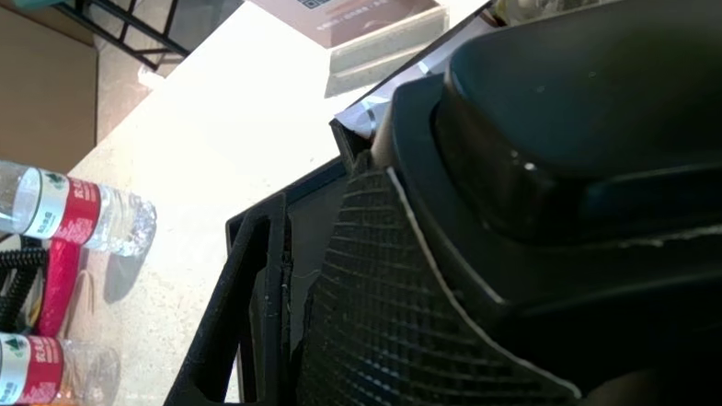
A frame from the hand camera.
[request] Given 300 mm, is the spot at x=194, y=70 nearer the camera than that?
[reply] No.
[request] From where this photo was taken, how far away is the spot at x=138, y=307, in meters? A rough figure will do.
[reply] 0.57 m.
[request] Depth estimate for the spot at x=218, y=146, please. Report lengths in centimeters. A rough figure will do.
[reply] 55 cm.
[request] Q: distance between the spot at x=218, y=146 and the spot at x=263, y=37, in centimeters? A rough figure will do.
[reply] 11 cm.
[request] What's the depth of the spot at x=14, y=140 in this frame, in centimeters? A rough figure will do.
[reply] 224 cm.
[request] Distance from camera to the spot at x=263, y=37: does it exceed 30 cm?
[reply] Yes.
